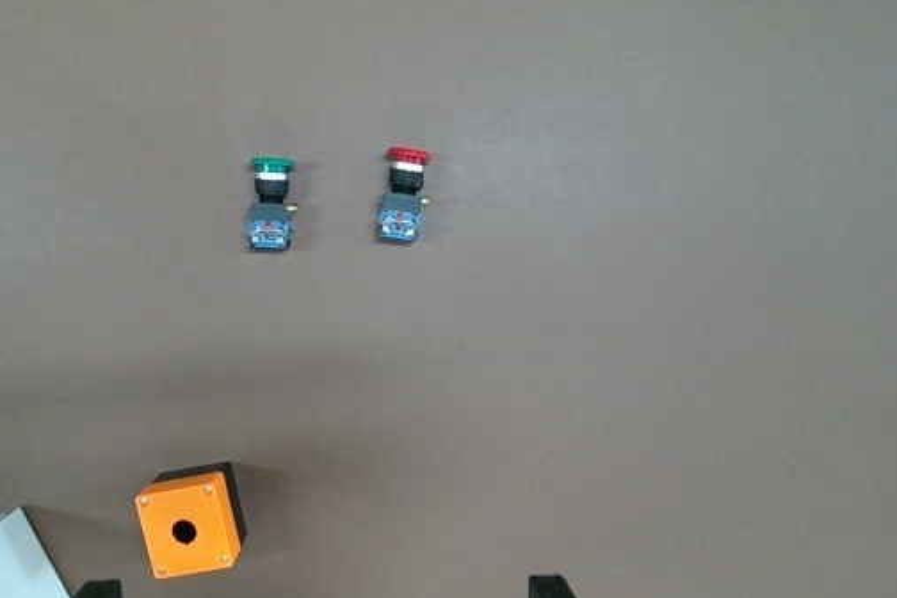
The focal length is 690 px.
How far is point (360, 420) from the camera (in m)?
0.643
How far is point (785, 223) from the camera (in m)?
0.607
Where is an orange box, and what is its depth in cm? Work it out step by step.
Position in the image: (193, 522)
Edges: (143, 531), (240, 510)
Apparent size = √((240 - 143)² + (531 - 510)²) = 99 px
Real size ≈ 8.6 cm
Depth = focal length · real size / apparent size = 690 · 8.6 / 99 = 59.9 cm
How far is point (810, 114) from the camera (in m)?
0.593
